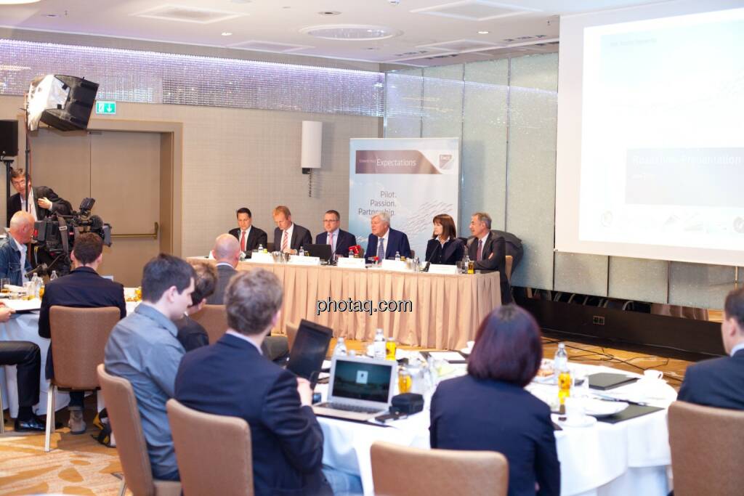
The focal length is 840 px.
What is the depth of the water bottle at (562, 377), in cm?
345.3
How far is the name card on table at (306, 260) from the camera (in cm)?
875.0
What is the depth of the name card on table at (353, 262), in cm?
859.4
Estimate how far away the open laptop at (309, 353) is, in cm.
368.8
